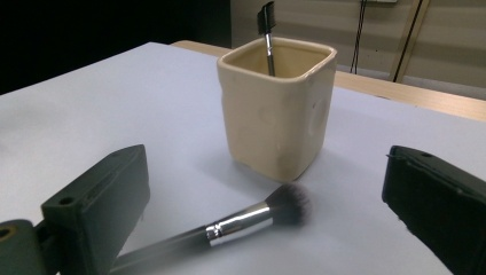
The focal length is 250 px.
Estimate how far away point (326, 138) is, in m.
0.287
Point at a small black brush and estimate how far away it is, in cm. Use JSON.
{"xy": [266, 31], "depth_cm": 23.6}
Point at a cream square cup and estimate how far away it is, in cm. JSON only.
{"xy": [275, 104], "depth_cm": 18.1}
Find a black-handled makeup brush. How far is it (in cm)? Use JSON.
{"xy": [229, 227], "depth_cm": 18.8}
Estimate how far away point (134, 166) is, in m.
0.079
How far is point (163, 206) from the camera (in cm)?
22.7
